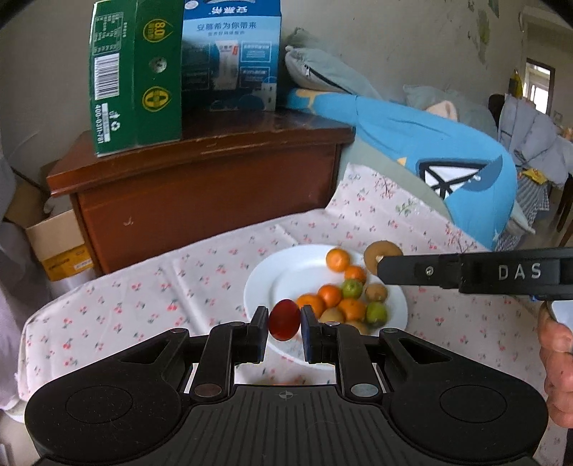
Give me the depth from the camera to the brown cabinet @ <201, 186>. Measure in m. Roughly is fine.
roughly 0.36m
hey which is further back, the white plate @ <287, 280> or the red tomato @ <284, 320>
the white plate
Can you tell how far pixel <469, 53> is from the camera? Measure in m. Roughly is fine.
roughly 1.06m
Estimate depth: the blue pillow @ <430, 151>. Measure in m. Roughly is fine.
roughly 0.34m
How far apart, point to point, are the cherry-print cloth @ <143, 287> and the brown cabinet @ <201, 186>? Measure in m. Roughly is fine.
roughly 0.16m
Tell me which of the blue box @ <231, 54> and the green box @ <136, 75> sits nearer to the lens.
the green box
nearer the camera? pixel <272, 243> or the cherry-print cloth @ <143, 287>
the cherry-print cloth @ <143, 287>
